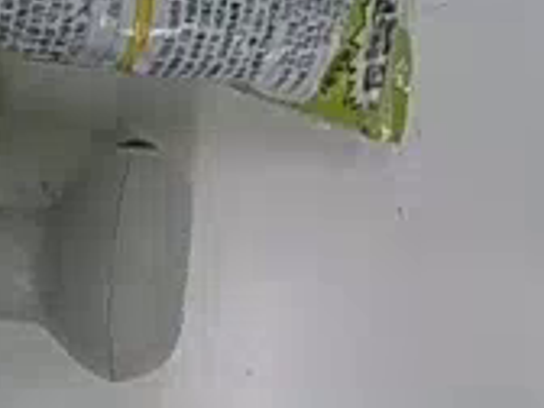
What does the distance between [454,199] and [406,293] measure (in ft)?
0.17

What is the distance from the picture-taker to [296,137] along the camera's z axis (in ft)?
0.94

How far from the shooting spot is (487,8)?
336 mm

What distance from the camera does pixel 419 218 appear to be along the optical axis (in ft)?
1.09

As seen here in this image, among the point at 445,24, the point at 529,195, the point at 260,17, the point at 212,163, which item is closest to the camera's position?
the point at 260,17

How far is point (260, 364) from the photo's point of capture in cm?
29.5

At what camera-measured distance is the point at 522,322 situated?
387mm

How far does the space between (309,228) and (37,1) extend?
15.6 centimetres

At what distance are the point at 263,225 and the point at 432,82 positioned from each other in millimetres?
103

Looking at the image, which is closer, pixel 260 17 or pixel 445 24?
pixel 260 17

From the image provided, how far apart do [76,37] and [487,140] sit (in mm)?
225

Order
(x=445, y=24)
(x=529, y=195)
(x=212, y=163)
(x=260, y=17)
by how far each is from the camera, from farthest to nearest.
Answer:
1. (x=529, y=195)
2. (x=445, y=24)
3. (x=212, y=163)
4. (x=260, y=17)

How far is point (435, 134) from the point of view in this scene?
33.0 cm

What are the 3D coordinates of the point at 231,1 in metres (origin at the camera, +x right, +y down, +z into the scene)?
(-0.012, -0.059, 0.209)

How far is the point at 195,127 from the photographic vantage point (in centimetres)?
26.1

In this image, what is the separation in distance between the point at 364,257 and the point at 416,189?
0.04m

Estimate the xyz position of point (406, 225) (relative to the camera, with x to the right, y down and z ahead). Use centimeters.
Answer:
(6.0, 1.0, 32.8)

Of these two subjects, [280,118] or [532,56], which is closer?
[280,118]

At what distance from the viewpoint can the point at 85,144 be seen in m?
0.24

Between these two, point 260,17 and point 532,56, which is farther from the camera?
point 532,56

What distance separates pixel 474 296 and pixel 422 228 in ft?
0.18

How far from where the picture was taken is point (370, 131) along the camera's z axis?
288 mm

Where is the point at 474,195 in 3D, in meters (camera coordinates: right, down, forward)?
(0.095, -0.003, 0.351)
